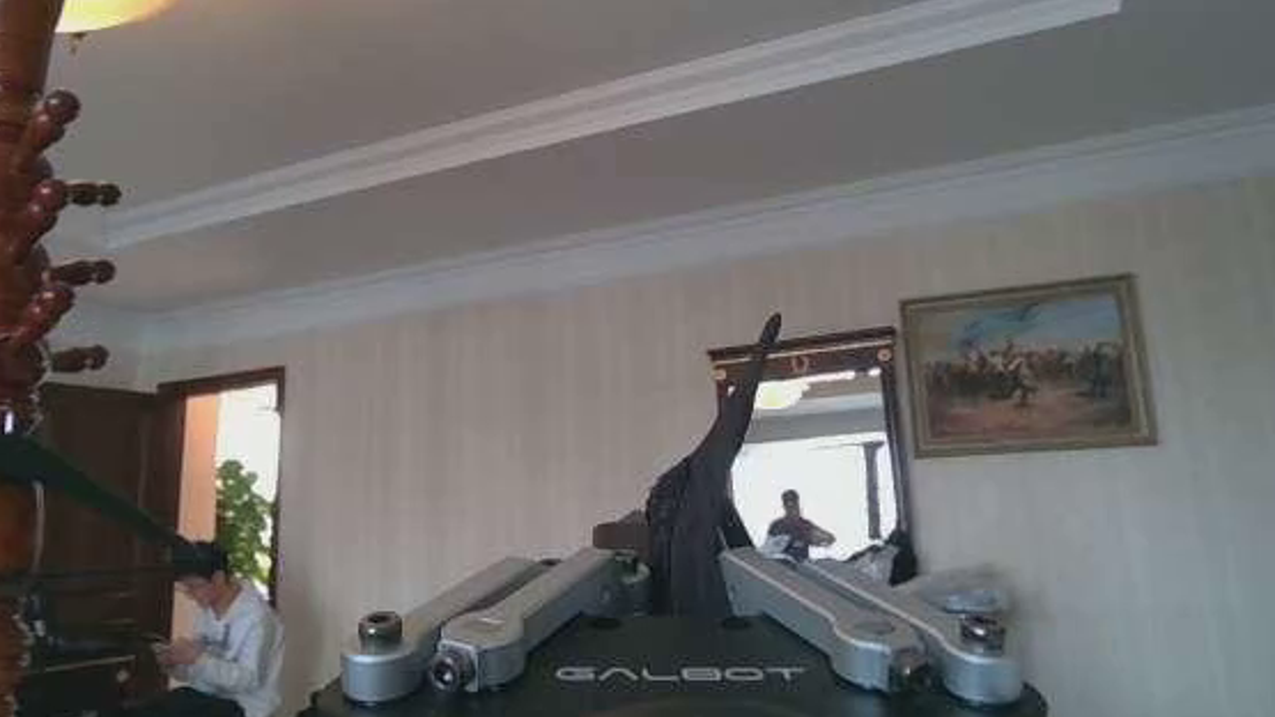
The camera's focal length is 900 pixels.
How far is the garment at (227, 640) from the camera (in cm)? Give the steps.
Actual span ≈ 41.9 cm
Opposite edges: (196, 620), (279, 673)
Span in the image = √((279 − 196)² + (673 − 620)²) = 98 px
Distance from the camera = focal length × actual span ÷ span in the image = 900 × 41.9 ÷ 98 = 384.8 cm
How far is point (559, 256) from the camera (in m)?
4.243
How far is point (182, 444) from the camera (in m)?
5.154
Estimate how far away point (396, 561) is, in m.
4.296
